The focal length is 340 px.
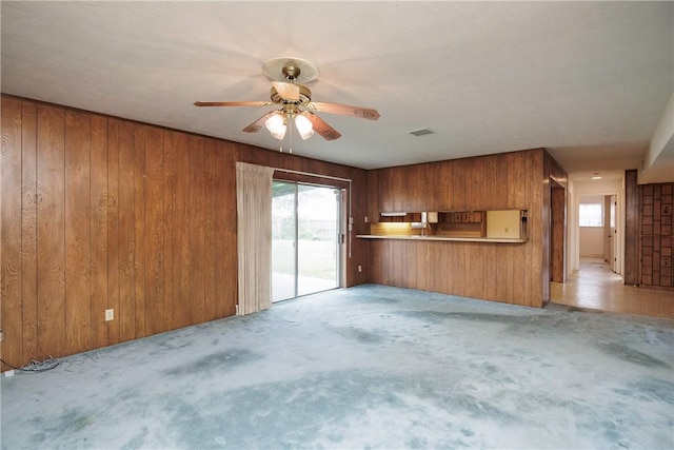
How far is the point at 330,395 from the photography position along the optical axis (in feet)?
8.55

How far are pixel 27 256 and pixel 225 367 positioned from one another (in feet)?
6.98

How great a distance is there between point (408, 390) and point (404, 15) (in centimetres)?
259

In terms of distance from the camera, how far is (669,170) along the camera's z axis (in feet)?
17.5

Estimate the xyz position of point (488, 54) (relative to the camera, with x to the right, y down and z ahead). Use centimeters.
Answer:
(103, -117, 234)

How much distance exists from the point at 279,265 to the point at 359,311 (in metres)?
1.63

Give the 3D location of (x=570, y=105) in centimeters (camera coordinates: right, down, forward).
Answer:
(228, -116, 334)

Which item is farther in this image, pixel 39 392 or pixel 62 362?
pixel 62 362

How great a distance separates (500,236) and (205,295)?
4.77 metres

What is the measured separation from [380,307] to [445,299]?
4.23 feet

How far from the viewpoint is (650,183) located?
23.3ft

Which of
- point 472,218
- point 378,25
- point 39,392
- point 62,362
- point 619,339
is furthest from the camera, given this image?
point 472,218

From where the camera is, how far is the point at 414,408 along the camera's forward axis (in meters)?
2.43

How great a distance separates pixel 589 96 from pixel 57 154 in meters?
5.07

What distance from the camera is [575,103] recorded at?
3285 mm

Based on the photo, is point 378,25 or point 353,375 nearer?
point 378,25

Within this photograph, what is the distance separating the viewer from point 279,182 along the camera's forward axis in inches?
223

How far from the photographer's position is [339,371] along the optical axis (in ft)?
9.92

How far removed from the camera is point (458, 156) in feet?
19.2

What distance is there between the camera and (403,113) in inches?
141

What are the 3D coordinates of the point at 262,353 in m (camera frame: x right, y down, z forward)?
(-0.75, 1.29, 3.45)

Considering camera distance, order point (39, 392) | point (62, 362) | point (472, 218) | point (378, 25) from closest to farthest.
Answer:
point (378, 25) < point (39, 392) < point (62, 362) < point (472, 218)
